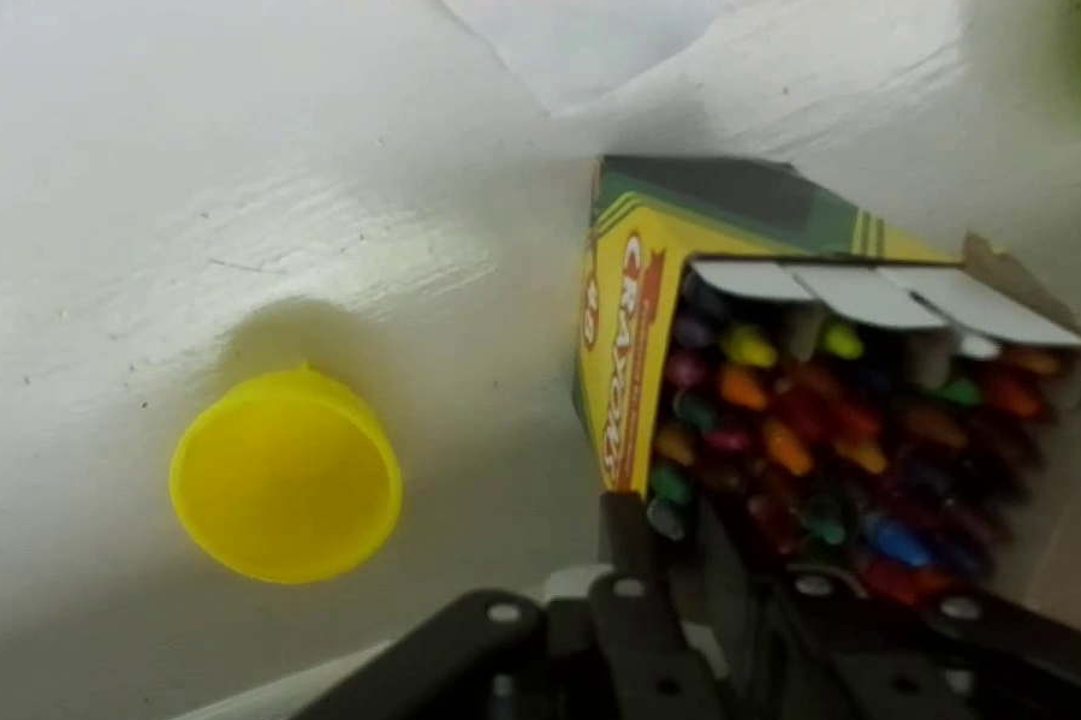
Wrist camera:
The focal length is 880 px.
Q: Which side of the yellow cup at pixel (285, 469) do I nudge, left or right, so it ends up closer to the middle of the image?
A: Left
Q: If the arm reached for the image centre instead of the yellow cup, which way would it be off from the yellow cup, left or right?
A: Right
